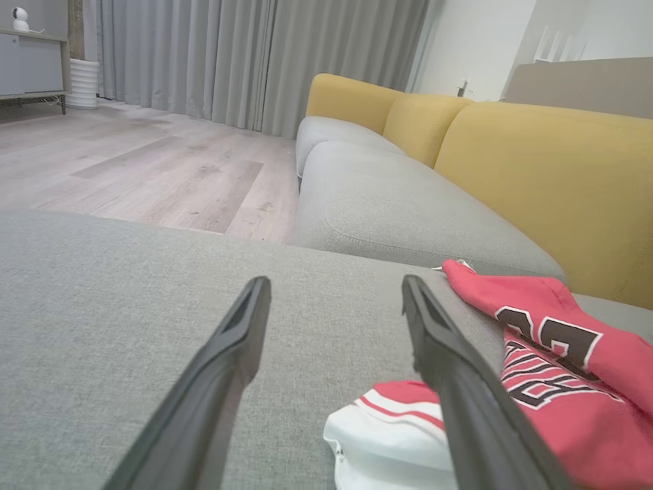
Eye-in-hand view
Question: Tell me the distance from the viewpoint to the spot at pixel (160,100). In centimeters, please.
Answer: 343.4 centimeters.

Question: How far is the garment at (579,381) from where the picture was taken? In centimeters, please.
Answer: 21.1 centimeters.

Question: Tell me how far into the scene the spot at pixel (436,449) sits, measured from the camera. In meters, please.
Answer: 0.160 meters.

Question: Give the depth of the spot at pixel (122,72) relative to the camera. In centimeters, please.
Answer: 330.5 centimeters.

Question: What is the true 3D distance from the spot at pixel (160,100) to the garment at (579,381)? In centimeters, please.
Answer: 403.1 centimeters.

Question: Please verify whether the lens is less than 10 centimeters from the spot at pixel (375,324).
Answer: No.

